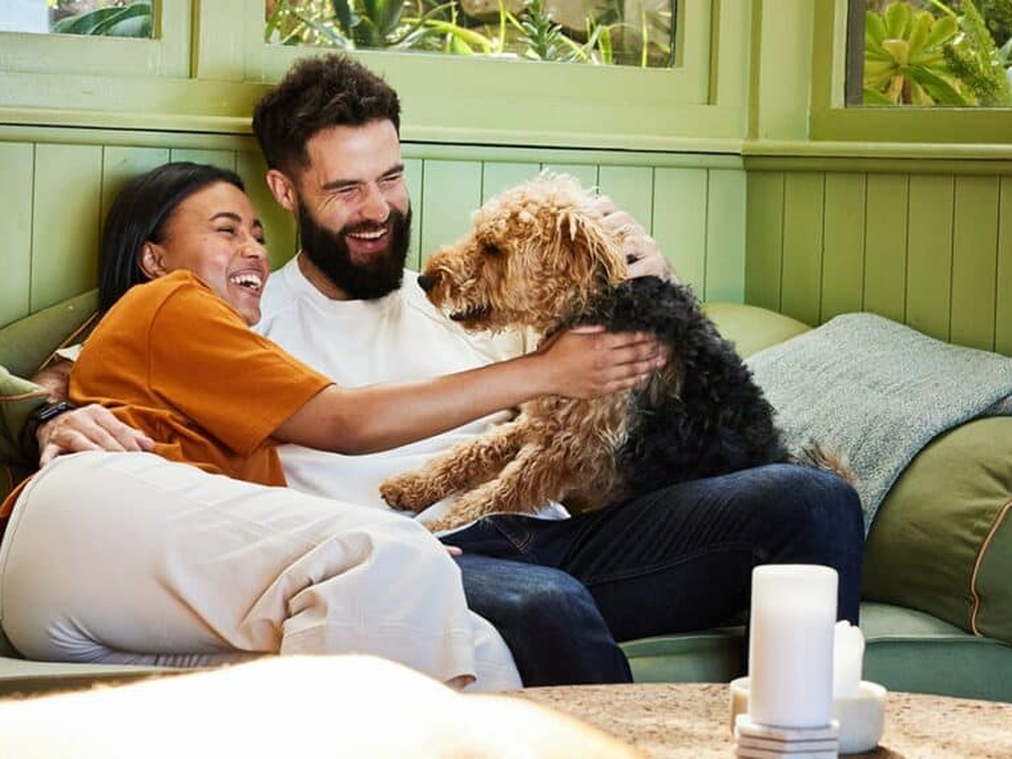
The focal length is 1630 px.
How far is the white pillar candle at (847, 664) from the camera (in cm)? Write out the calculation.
Endpoints: (846, 621), (843, 697)
Real span ~ 7.0 cm
Apparent span = sqrt((846 - 843)**2 + (697 - 621)**2) = 76 px
Depth = focal length * real span / apparent span = 1630 * 7.0 / 76 = 150.1 cm
